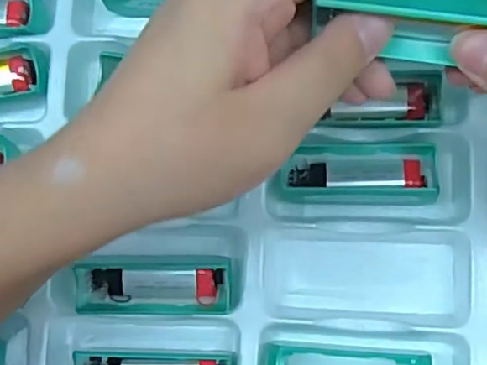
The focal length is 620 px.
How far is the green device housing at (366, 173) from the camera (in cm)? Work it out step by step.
Endpoints: (276, 176), (437, 175)
Actual span ≈ 8.4 cm
Span in the image = √((437 - 276)² + (176 - 175)²) = 161 px
Depth = focal length · actual span / span in the image = 620 · 8.4 / 161 = 32.3 cm
